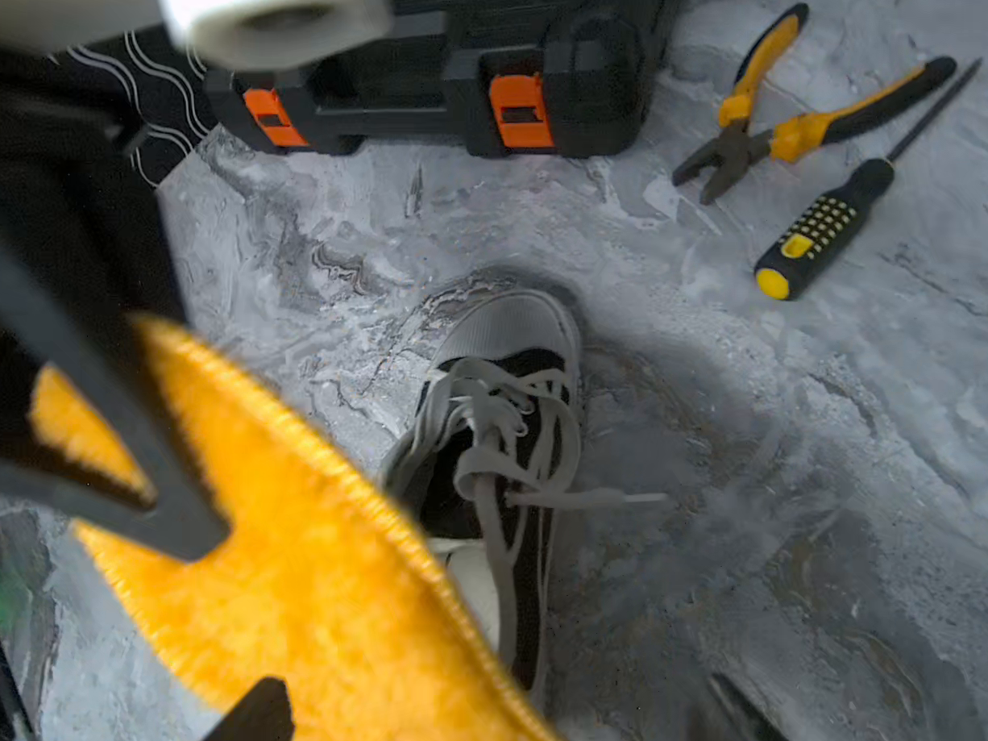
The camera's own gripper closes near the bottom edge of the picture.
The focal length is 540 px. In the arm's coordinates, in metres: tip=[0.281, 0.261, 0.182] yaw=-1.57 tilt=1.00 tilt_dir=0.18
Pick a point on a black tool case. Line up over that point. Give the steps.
Black tool case: pixel (520, 53)
Going straight down, the gripper lands at: (544, 714)
Gap right in the image ≈ -0.010 m
Gap up in the image ≈ 0.338 m
Image right, in the arm's axes = (cos(yaw), sin(yaw)) = (cos(-1.57), sin(-1.57)) = (0.001, -1.000)
Image up, in the arm's axes = (-sin(yaw), cos(yaw)) = (1.000, 0.001)
Move = gap right × image right + gap up × image up = -0.010 × (0.001, -1.000) + 0.338 × (1.000, 0.001) = (0.338, 0.010) m
Target = tip + move = (0.281, 0.261) + (0.338, 0.010) = (0.619, 0.271) m
Length of the move = √(0.338² + 0.010²) = 0.338 m
Lined up already (within 0.02 m)? 0.338 ≥ 0.02, so no
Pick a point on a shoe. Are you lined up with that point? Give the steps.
Shoe: pixel (482, 463)
Going straight down, the gripper lands at: (544, 714)
Gap right in the image ≈ -0.025 m
Gap up in the image ≈ 0.076 m
Image right, in the arm's axes = (cos(yaw), sin(yaw)) = (cos(-1.57), sin(-1.57)) = (0.001, -1.000)
Image up, in the arm's axes = (-sin(yaw), cos(yaw)) = (1.000, 0.001)
Move = gap right × image right + gap up × image up = -0.025 × (0.001, -1.000) + 0.076 × (1.000, 0.001) = (0.076, 0.025) m
Target = tip + move = (0.281, 0.261) + (0.076, 0.025) = (0.357, 0.286) m
Length of the move = √(0.076² + 0.025²) = 0.080 m
Lined up (within 0.02 m)? 0.080 ≥ 0.02, so no
